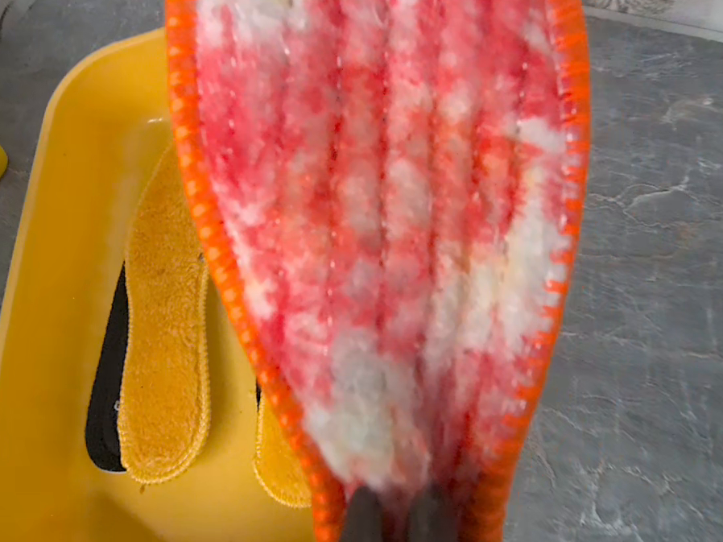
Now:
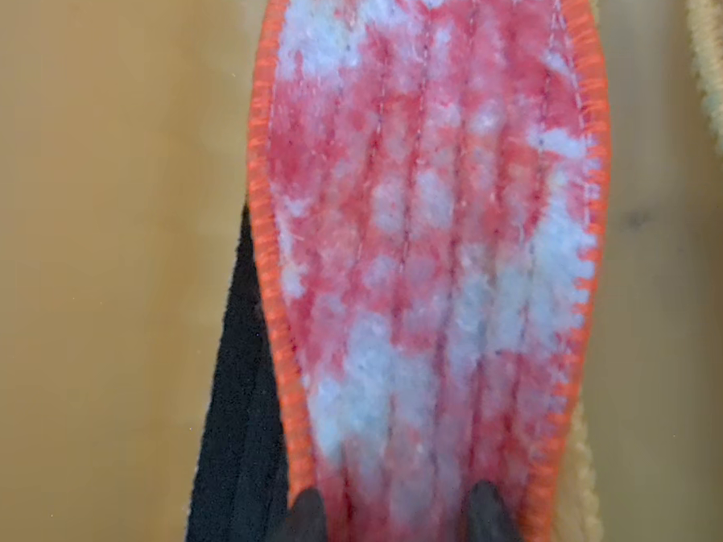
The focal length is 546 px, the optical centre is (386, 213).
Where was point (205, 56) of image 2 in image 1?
[97, 239]
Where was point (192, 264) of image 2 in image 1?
[89, 307]
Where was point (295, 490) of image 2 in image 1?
moved
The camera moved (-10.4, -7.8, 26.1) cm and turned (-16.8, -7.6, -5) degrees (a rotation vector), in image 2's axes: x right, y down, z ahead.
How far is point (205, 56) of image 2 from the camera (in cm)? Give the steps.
Same point in image 1: (97, 239)
Lens distortion: small, but non-square pixels can throw off triangulation
Depth by eye ≈ 13.0 cm
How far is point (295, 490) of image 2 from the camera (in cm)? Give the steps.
Same point in image 1: it moved, so can't triangulate
Depth by eye ≈ 9.1 cm
